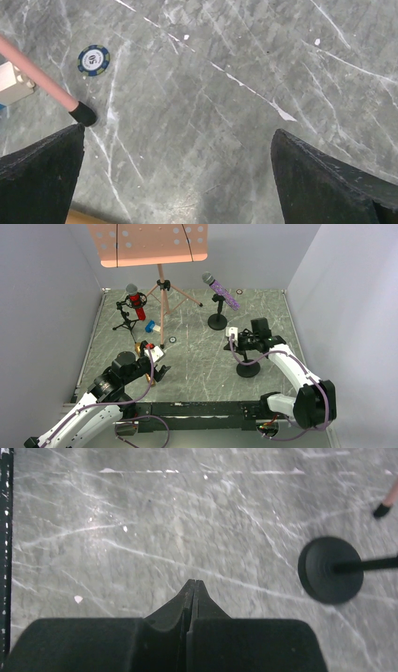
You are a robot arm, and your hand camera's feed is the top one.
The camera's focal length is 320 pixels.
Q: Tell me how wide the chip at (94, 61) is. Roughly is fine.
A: around 4 cm
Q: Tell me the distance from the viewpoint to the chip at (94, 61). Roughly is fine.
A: around 38 cm
